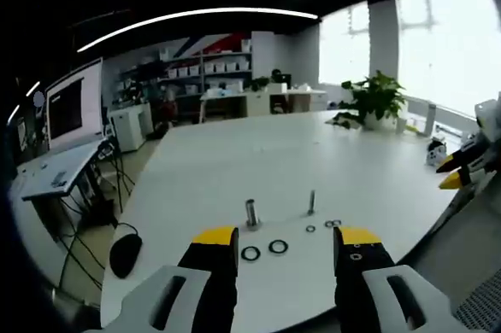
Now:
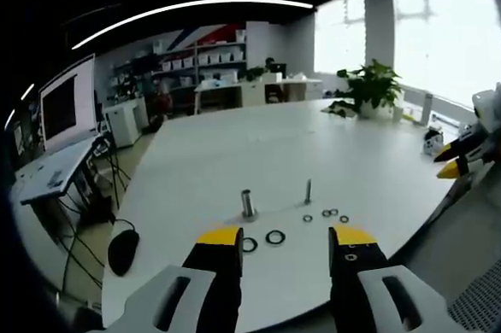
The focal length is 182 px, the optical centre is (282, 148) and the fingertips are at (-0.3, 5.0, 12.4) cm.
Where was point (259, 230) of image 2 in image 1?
[262, 240]
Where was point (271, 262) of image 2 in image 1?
[274, 271]
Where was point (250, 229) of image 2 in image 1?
[253, 238]
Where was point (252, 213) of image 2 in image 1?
[256, 222]
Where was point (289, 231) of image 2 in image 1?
[292, 241]
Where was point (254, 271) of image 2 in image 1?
[256, 279]
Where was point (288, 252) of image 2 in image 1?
[291, 261]
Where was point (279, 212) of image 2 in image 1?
[283, 222]
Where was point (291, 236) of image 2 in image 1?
[294, 245]
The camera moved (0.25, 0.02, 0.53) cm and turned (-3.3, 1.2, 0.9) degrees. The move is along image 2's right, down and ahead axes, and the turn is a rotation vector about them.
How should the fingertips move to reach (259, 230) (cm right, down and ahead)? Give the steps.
Same point in image 1: (262, 240)
Lens distortion: small
With the camera's turn undone = (262, 240) rotated by (3.3, -1.2, -0.9) degrees = (260, 228)
Disparity in y = 228 − 230 = -2 px, too small to triangulate
Depth ≈ 32.0 cm
Right of the camera ≈ -4.4 cm
Down from the camera ≈ 15.8 cm
Offset = (right, down, depth) − fingertips = (-4.4, 15.8, 32.0) − (-0.3, 5.0, 12.4) = (-4.1, 10.8, 19.6) cm
Between the fingers? no
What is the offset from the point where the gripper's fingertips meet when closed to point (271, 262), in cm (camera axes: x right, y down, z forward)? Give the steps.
Same point in image 1: (274, 271)
Lens distortion: too large to triangulate
Depth ≈ 25.6 cm
Right of the camera ≈ -1.8 cm
Down from the camera ≈ 18.8 cm
Offset = (right, down, depth) − fingertips = (-1.8, 18.8, 25.6) − (-0.3, 5.0, 12.4) = (-1.5, 13.8, 13.2) cm
Between the fingers? no
